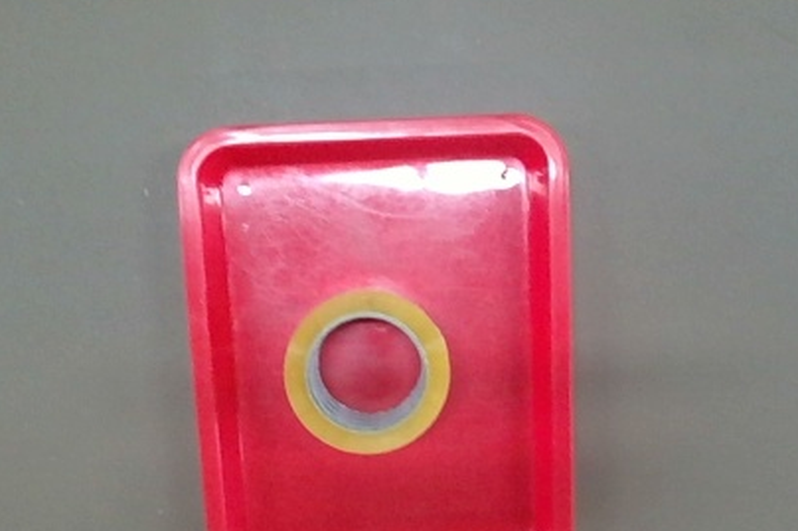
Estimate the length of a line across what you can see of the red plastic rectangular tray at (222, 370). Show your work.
Actual span: about 26.4 cm
Edge pixels: (195, 364), (572, 347)
Apparent span = sqrt((572 - 195)^2 + (364 - 347)^2) = 377 px
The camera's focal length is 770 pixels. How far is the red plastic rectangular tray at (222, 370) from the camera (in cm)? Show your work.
Depth = focal length * actual span / apparent span = 770 * 26.4 / 377 = 53.9 cm
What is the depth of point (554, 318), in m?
0.537
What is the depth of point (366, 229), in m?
0.549
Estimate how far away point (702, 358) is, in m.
0.568
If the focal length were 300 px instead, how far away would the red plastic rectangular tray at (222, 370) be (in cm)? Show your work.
Depth = focal length * actual span / apparent span = 300 * 26.4 / 377 = 21.0 cm
